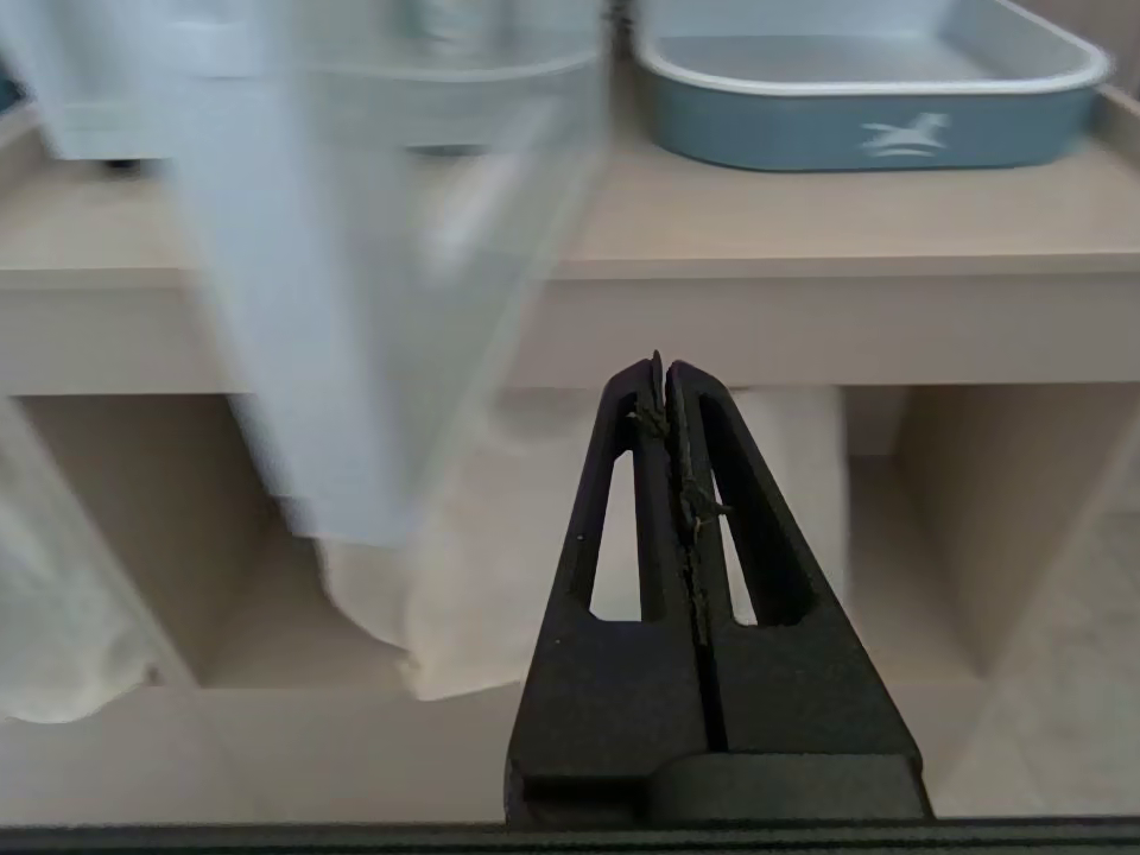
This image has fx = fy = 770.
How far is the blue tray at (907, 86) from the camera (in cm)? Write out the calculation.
True size ≈ 31.5 cm
Edges: (645, 86), (1101, 86)
Size in pixels = 1101 - 645 = 456 px
Distance from the camera = focal length * true size / size in pixels = 770 * 31.5 / 456 = 53.2 cm
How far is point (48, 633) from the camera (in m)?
0.778
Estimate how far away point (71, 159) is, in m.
0.568
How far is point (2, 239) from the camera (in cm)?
48.1
